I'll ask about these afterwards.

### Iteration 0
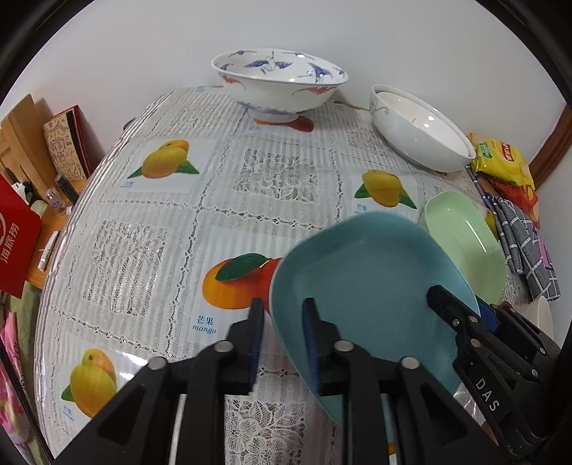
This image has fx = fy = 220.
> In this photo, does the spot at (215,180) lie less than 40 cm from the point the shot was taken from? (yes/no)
yes
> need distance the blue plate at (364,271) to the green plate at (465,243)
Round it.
19 cm

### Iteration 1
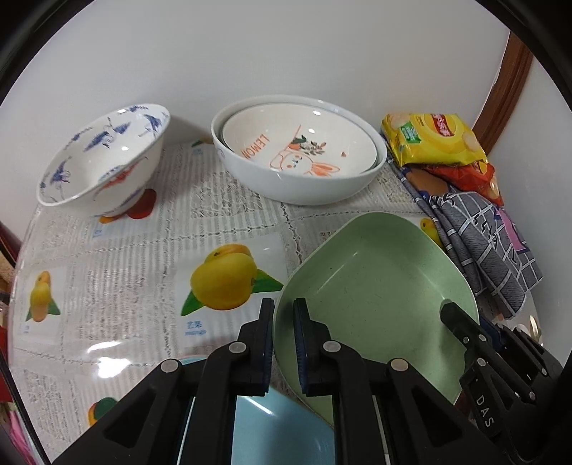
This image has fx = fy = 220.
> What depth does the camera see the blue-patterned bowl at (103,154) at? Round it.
21 cm
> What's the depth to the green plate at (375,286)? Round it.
15 cm
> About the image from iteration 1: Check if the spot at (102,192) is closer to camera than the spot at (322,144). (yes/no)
yes
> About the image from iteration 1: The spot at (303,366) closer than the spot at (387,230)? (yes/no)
yes

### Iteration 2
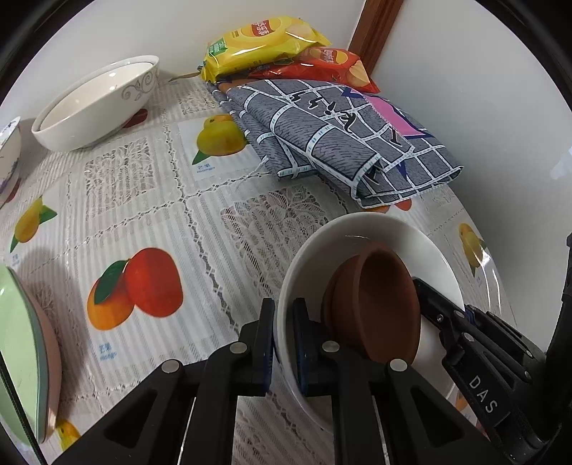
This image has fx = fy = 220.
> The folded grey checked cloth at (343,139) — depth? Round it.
14 cm
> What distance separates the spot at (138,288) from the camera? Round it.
12 cm
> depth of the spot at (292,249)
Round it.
16 cm
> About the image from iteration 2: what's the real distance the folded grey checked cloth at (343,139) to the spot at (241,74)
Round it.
24 cm

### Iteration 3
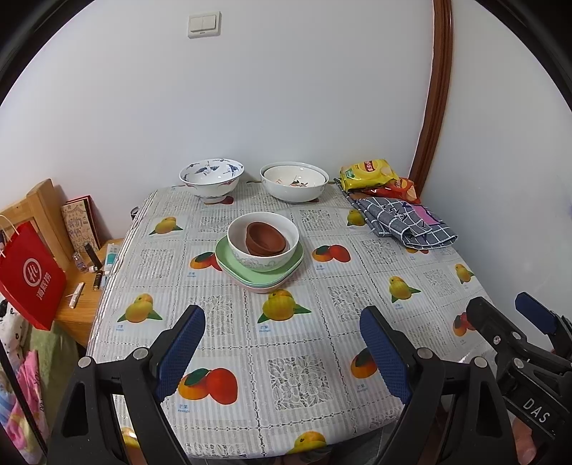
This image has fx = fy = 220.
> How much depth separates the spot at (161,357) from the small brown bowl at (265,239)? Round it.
32 cm
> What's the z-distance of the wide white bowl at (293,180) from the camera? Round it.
68 cm
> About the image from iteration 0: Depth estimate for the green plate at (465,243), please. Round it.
22 cm
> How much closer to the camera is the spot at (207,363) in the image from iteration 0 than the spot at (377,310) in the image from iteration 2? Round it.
5 cm
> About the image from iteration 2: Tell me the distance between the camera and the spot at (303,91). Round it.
22 cm
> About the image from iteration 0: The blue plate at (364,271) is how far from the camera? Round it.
15 cm
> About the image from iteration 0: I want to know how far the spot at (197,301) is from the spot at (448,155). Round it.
32 cm
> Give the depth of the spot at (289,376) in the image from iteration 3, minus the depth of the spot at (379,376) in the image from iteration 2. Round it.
19 cm
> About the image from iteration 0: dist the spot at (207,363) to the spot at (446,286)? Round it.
18 cm
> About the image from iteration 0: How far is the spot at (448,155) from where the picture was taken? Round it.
22 cm
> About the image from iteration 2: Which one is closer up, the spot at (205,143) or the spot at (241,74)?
the spot at (205,143)
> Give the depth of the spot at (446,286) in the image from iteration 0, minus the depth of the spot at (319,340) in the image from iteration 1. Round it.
6 cm
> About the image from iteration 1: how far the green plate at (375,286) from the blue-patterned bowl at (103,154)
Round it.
36 cm
